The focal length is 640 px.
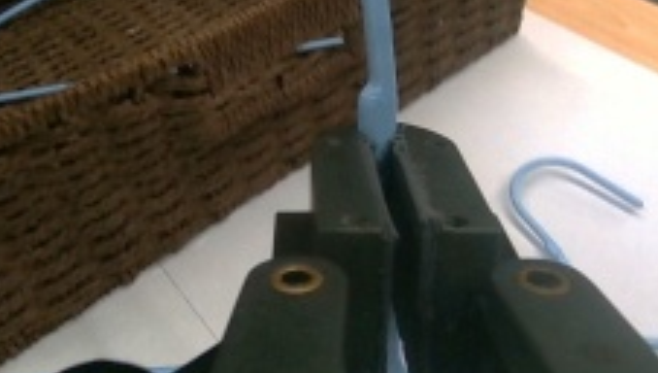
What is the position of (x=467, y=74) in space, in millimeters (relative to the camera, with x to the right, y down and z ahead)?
(85, -69, 386)

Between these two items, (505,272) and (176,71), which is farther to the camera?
(176,71)

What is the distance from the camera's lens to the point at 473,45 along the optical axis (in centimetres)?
37.8

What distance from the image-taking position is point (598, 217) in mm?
313

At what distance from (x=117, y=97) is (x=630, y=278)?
0.234m

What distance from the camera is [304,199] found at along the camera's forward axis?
1.077 feet

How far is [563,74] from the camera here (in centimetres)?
38.2

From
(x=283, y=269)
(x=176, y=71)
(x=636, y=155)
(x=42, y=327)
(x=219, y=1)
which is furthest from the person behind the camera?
(x=219, y=1)

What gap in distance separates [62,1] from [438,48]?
0.929 feet

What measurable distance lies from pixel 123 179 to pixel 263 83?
0.240 feet

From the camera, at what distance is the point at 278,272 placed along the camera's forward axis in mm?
71

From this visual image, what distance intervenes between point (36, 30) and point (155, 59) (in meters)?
0.257

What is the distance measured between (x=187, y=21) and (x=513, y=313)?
0.408 m

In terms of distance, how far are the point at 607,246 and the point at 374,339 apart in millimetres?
256

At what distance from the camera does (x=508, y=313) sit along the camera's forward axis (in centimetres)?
6.6

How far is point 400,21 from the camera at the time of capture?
318 mm

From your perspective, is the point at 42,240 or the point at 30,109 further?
the point at 42,240

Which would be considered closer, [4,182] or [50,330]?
[4,182]

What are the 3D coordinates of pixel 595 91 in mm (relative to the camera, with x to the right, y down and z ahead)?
(157, -56, 372)

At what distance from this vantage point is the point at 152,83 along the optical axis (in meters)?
0.236

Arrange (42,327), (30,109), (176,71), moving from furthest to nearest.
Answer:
(42,327), (176,71), (30,109)

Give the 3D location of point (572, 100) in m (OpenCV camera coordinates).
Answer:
(0.141, -0.050, 0.368)

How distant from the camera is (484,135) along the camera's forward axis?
35.3 centimetres
